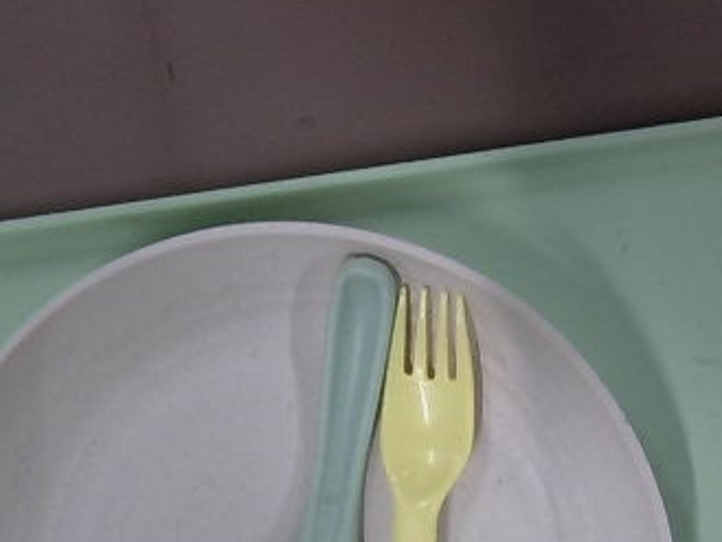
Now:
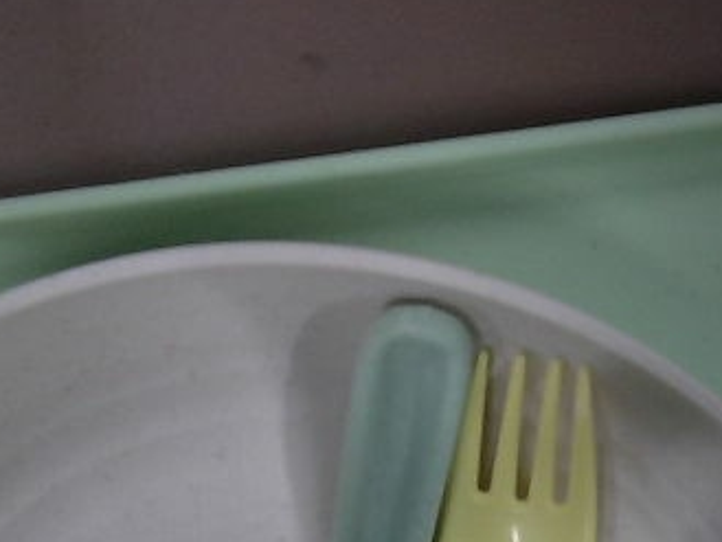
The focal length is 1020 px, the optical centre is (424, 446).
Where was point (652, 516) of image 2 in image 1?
[511, 389]
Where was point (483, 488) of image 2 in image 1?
[407, 370]
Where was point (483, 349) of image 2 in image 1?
[403, 285]
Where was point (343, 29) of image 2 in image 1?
[323, 102]
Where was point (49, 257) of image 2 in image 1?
[151, 238]
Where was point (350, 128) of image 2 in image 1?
[327, 160]
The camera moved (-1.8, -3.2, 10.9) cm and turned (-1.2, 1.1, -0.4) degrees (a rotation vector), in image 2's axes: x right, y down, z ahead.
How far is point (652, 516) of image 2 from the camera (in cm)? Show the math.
In image 1: (511, 389)
Lens distortion: small
With the camera's turn undone = (511, 389) rotated by (1.2, -1.1, 0.4) degrees = (492, 368)
Parallax in x = 492 - 652 = -160 px
Pixels from centre = 492 - 424 = 68 px
Depth = (focal length * move right - pixels from centre * move ahead) / parallax = (1020 * (-1.8) - 68 * 10.9) / (-160) = (-1836 - 741.2) / (-160) = -2577.2 / (-160) = 16.1 cm
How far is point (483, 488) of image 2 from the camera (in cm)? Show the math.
In image 1: (407, 370)
Lens distortion: small
With the camera's turn undone = (407, 370) rotated by (1.2, -1.1, 0.4) degrees = (388, 348)
Parallax in y = 348 - 488 = -140 px
Pixels from centre = 348 - 446 = -98 px
Depth = (focal length * move down - pixels from centre * move ahead) / parallax = (1020 * (-3.2) - (-98) * 10.9) / (-140) = (-3264 - (-1068.2)) / (-140) = -2195.8 / (-140) = 15.7 cm
